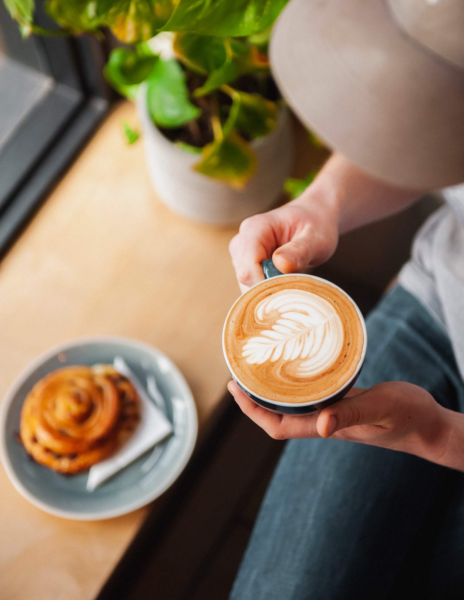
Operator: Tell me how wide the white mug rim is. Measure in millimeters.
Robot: 98 mm
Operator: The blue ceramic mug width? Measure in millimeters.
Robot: 97 mm
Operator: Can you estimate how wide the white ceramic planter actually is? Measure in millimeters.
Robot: 141 mm
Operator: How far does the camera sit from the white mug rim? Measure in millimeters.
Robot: 509 mm
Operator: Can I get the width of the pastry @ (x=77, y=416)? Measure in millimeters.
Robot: 94 mm
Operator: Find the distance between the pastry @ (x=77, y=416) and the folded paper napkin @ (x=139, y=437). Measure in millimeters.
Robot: 65 mm
